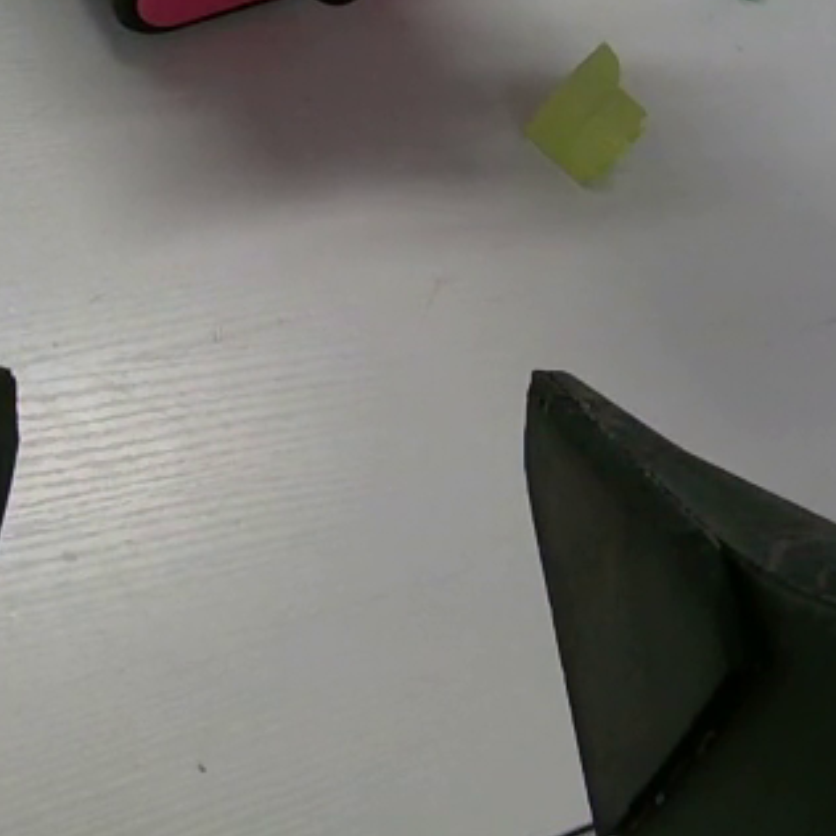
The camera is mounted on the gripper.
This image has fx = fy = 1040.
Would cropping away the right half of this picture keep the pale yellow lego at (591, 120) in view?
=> no
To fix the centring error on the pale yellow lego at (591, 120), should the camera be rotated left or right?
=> right
